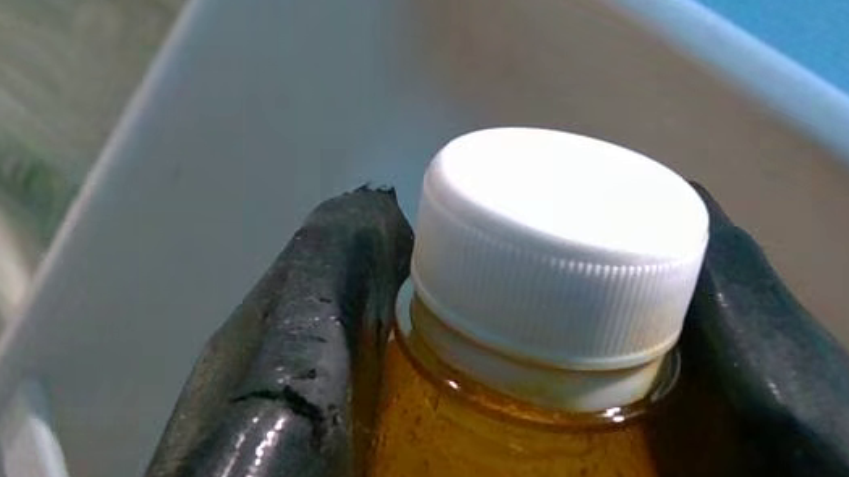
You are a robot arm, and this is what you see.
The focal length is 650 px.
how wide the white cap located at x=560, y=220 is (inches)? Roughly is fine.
1 inch
